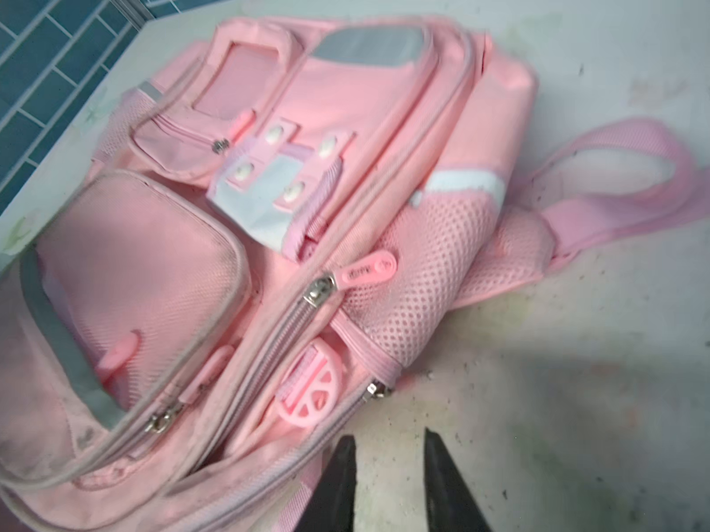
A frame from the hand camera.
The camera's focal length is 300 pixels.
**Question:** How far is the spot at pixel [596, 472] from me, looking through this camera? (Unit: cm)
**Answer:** 11.4 cm

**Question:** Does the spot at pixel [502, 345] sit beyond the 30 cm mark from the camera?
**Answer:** No

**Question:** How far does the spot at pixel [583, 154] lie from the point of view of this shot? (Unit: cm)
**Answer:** 17.2 cm

